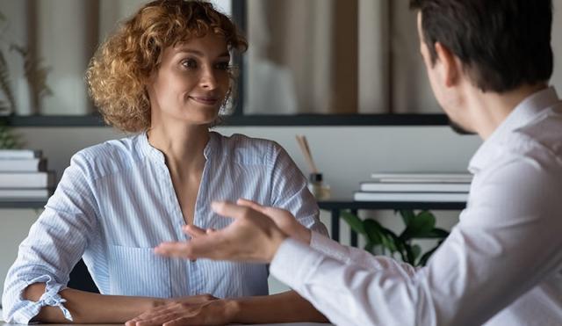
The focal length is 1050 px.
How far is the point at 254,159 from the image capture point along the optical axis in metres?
2.52

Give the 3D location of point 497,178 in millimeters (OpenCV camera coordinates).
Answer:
(250, 18, 1212)

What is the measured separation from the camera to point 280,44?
4375 mm

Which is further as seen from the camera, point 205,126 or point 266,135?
point 266,135

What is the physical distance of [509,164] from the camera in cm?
123

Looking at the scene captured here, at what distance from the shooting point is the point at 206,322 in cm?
201

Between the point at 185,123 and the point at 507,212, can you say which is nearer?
the point at 507,212

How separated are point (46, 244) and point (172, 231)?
293mm

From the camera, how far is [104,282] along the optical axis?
2.48 m

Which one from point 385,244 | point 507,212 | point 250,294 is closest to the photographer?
point 507,212

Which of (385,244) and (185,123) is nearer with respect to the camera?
(185,123)

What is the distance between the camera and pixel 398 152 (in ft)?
14.2

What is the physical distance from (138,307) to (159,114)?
0.61 metres

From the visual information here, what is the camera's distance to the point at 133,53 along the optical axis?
2518mm

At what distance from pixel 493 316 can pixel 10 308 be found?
1.18 metres

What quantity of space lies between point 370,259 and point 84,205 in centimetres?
98

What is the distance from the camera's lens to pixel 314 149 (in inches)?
171

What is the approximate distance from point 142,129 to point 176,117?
0.58 feet

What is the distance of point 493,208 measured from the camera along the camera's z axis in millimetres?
1184

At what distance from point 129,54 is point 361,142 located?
1.95 m

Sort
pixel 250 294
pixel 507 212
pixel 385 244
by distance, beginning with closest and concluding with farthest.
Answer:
pixel 507 212 < pixel 250 294 < pixel 385 244

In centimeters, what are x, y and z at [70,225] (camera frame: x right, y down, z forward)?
(-46, 14, 232)

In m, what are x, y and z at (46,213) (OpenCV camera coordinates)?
(-0.52, 0.11, 2.34)
